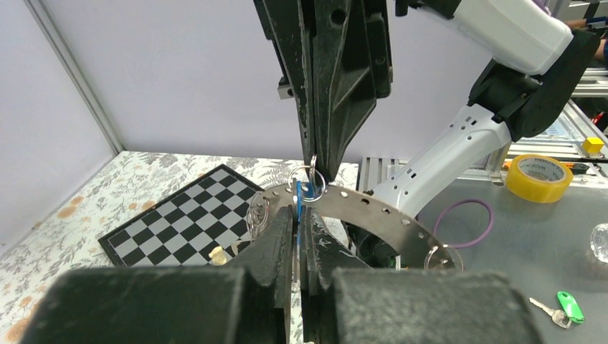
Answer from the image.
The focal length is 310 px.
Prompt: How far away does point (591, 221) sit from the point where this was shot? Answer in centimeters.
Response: 57.4 centimeters

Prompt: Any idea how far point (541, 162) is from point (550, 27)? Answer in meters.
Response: 0.423 meters

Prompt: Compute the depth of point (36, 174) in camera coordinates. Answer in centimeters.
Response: 72.0 centimeters

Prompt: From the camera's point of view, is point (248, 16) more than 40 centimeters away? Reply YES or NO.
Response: YES

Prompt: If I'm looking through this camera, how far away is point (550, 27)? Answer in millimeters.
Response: 323 millimeters

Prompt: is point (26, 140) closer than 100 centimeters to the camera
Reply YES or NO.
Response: YES

